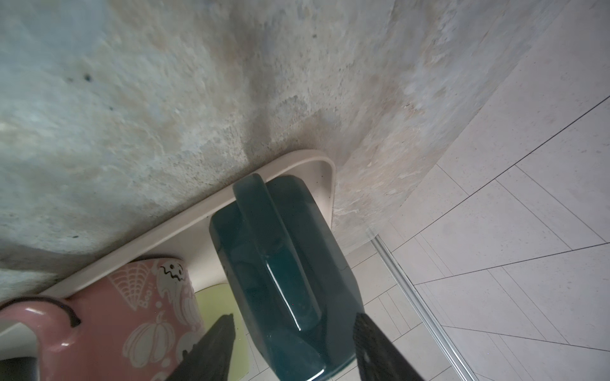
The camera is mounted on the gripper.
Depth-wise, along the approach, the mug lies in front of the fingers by 2.0 centimeters.
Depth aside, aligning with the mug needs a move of 9.8 centimeters left and 3.0 centimeters down.
